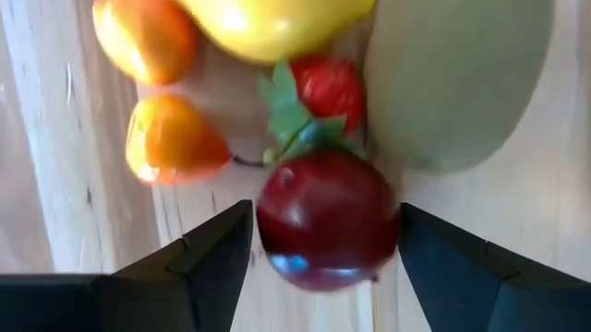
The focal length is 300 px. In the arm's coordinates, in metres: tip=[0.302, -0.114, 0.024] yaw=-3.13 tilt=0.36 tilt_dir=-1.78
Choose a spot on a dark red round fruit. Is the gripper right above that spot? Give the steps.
Dark red round fruit: at (328, 221)
Where the gripper would land: (325, 220)
Offset right in the image ≈ -0.004 m
Offset up in the image ≈ 0.004 m
Image right, in the arm's axes = (cos(yaw), sin(yaw)) = (cos(-3.13), sin(-3.13)) = (-1.000, -0.012)
Image up, in the arm's axes = (-sin(yaw), cos(yaw)) = (0.012, -1.000)
Move = offset right × image right + offset up × image up = -0.004 × (-1.000, -0.012) + 0.004 × (0.012, -1.000) = (0.004, -0.004) m
Target = tip + move = (0.302, -0.114) + (0.004, -0.004) = (0.306, -0.118) m
Length of the move = √(0.004² + (-0.004)²) = 0.006 m
Lined up (within 0.02 m)? 0.006 < 0.02, so yes
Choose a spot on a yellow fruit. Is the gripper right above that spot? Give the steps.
Yellow fruit: at (277, 22)
Where the gripper would land: (325, 220)
Offset right in the image ≈ -0.017 m
Offset up in the image ≈ 0.060 m
Image right, in the arm's axes = (cos(yaw), sin(yaw)) = (cos(-3.13), sin(-3.13)) = (-1.000, -0.012)
Image up, in the arm's axes = (-sin(yaw), cos(yaw)) = (0.012, -1.000)
Move = offset right × image right + offset up × image up = -0.017 × (-1.000, -0.012) + 0.060 × (0.012, -1.000) = (0.018, -0.060) m
Target = tip + move = (0.302, -0.114) + (0.018, -0.060) = (0.320, -0.174) m
Length of the move = √(0.018² + (-0.060)²) = 0.063 m
Lined up (within 0.02 m)? 0.063 ≥ 0.02, so no
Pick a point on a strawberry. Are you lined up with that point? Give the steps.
Strawberry: at (328, 88)
Where the gripper would land: (325, 220)
Offset right in the image ≈ -0.002 m
Offset up in the image ≈ 0.044 m
Image right, in the arm's axes = (cos(yaw), sin(yaw)) = (cos(-3.13), sin(-3.13)) = (-1.000, -0.012)
Image up, in the arm's axes = (-sin(yaw), cos(yaw)) = (0.012, -1.000)
Move = offset right × image right + offset up × image up = -0.002 × (-1.000, -0.012) + 0.044 × (0.012, -1.000) = (0.003, -0.044) m
Target = tip + move = (0.302, -0.114) + (0.003, -0.044) = (0.305, -0.158) m
Length of the move = √(0.003² + (-0.044)²) = 0.044 m
Lined up (within 0.02 m)? 0.044 ≥ 0.02, so no
